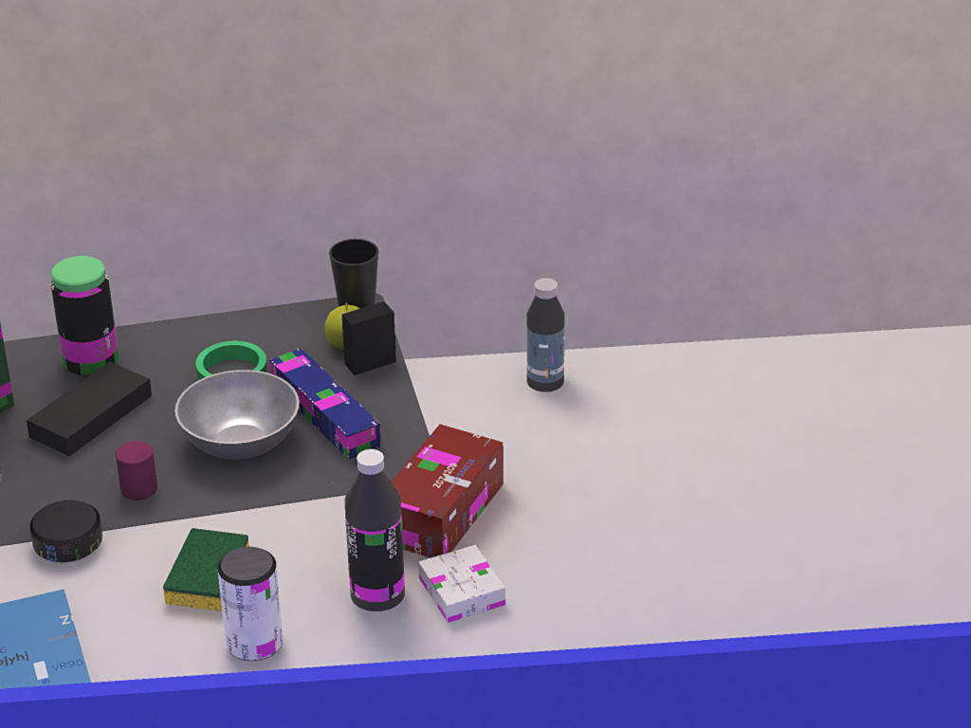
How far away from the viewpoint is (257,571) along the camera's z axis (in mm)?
2435

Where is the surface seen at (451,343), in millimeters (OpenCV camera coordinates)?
(-53, -32, 3403)

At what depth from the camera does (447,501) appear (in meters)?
2.62

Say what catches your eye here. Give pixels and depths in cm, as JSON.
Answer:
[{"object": "bottle", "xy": [545, 338], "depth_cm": 286.1}, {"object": "sponge", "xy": [200, 569], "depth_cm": 258.3}]

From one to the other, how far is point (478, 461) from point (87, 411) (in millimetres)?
536

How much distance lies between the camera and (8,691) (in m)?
2.15

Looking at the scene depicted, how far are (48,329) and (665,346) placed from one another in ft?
3.19

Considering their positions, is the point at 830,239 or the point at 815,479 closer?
the point at 815,479

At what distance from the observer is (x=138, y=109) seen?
10.230 ft

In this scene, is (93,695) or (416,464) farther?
(416,464)

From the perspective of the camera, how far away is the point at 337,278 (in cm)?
300.3

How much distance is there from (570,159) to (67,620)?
110.3 cm

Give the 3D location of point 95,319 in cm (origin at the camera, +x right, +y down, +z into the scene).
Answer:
(-52.0, -5.9, 289.8)

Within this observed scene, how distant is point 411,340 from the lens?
11.131 ft

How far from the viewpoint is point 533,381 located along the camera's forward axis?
9.543 feet

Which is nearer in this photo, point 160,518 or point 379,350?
point 160,518

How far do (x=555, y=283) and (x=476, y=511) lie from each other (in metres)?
0.34

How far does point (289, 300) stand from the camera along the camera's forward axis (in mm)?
3329
